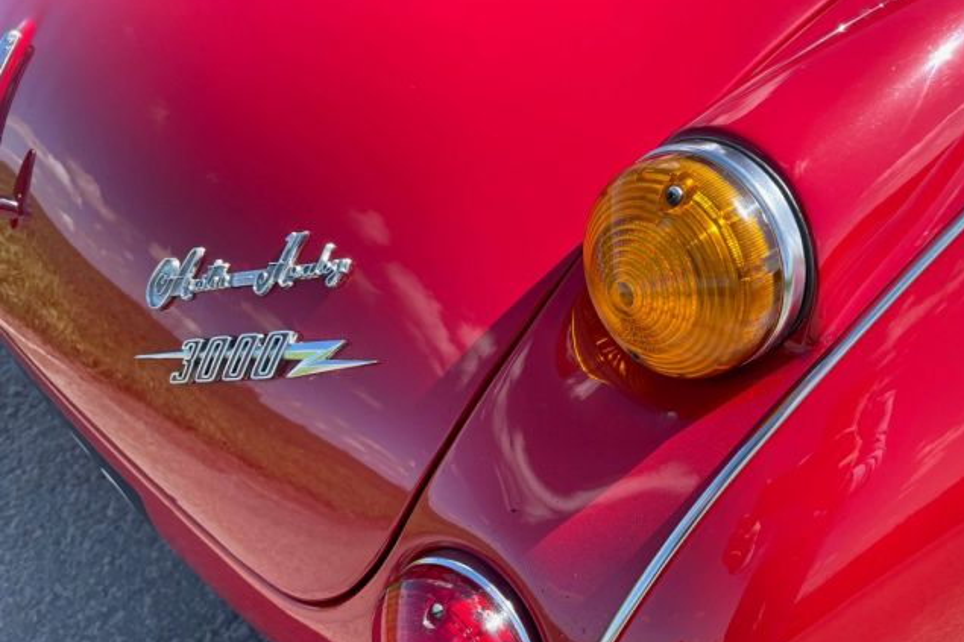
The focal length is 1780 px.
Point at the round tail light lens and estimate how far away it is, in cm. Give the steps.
Position in the image: (697, 258)
Endpoints: (691, 143), (703, 377)
Size in pixels = √((703 - 691)² + (377 - 143)²) = 234 px
Physical size ≈ 9.6 cm
Depth = focal length × physical size / size in pixels = 1780 × 9.6 / 234 = 73.0 cm
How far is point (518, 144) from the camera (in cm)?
83.7
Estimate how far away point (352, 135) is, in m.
0.87
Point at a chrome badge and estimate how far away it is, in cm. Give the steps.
Position in the image: (252, 357)
Endpoints: (137, 357), (374, 360)
Size in pixels = √((374 - 137)² + (360 - 357)²) = 237 px
Physical size ≈ 11.6 cm
Depth = focal length × physical size / size in pixels = 1780 × 11.6 / 237 = 87.1 cm
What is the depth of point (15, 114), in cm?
101.0
